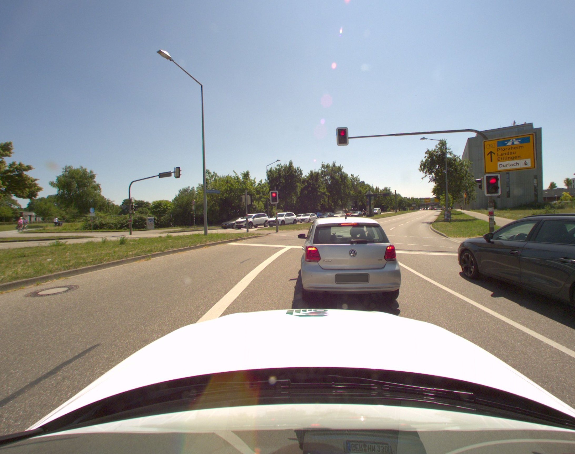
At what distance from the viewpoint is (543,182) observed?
224ft

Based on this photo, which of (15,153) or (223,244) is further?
(15,153)

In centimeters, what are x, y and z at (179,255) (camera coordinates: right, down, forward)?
(-402, 105, 989)

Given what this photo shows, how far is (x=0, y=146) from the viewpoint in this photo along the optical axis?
24593 millimetres

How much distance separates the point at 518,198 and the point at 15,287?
3943 inches

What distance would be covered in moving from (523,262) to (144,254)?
412 inches

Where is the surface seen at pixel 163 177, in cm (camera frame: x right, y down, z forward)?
(-1142, -462, 2423)

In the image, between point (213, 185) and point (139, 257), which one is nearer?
point (139, 257)

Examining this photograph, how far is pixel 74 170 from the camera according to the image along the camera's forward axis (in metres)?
47.6

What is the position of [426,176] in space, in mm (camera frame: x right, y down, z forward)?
(19854, -7142, 34725)

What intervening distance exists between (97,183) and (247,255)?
57.9 metres

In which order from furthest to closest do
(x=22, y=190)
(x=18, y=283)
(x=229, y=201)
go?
(x=229, y=201) > (x=22, y=190) > (x=18, y=283)

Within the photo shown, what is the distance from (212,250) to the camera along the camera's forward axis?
11.1m

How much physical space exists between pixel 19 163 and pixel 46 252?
77.7ft

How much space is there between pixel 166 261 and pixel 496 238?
30.0ft

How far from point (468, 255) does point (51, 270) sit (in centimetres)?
1021

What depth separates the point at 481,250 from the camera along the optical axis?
507cm

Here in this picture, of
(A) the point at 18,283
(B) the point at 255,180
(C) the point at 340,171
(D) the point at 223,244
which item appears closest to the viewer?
(A) the point at 18,283

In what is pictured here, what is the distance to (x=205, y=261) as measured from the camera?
8.60 m

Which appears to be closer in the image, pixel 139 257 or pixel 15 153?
pixel 139 257

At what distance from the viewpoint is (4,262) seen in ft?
27.3

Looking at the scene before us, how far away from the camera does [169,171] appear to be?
23.6 metres

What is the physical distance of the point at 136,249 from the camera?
10.0m
